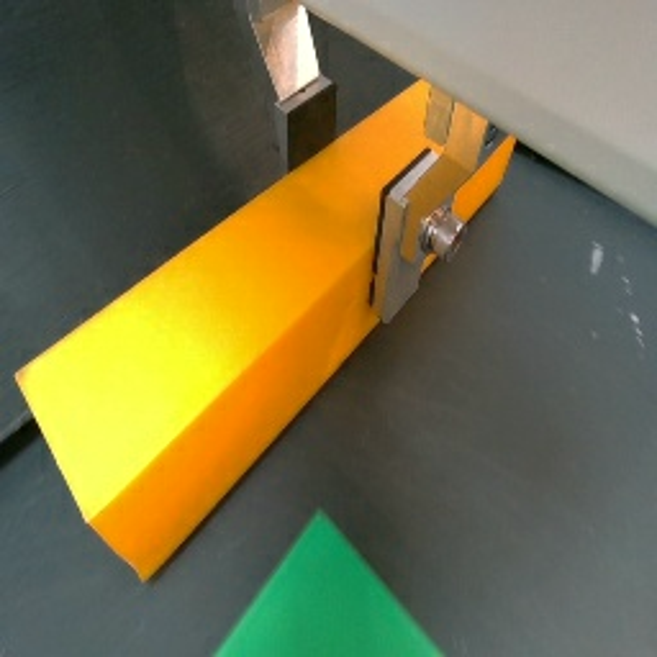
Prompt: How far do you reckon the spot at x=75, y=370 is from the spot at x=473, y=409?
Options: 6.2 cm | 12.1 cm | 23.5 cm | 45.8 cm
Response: 12.1 cm

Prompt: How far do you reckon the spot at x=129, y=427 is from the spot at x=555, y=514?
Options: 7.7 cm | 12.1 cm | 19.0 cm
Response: 12.1 cm

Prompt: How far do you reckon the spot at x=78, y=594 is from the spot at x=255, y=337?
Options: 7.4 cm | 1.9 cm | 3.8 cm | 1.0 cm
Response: 7.4 cm

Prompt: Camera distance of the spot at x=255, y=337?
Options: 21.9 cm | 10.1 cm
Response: 10.1 cm

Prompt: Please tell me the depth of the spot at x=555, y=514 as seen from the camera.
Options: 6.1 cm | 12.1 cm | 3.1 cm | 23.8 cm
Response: 12.1 cm

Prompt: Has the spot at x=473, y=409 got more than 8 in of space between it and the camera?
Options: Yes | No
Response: No

